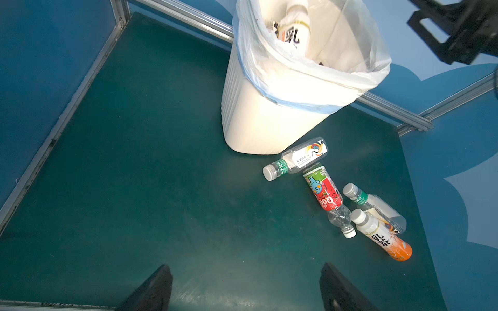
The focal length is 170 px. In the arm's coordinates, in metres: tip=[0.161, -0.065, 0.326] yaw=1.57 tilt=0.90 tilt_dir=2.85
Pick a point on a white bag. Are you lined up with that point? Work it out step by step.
White bag: at (305, 85)
Where the gripper would land if it went straight down: (195, 243)
Error right in the picture ≈ 0.122 m
Error up in the picture ≈ 0.217 m
Picture right, in the arm's axes = (cos(yaw), sin(yaw)) = (cos(1.57), sin(1.57)) = (0.001, 1.000)
Picture up, in the arm's axes = (-sin(yaw), cos(yaw)) = (-1.000, 0.001)
Move = error right × picture right + error up × picture up = 0.122 × (0.001, 1.000) + 0.217 × (-1.000, 0.001) = (-0.217, 0.122) m
Target = tip + move = (0.161, -0.065) + (-0.217, 0.122) = (-0.056, 0.057) m
Length of the move = √((-0.217)² + 0.122²) = 0.249 m
Lined up (within 0.02 m)? 0.249 ≥ 0.02, so no
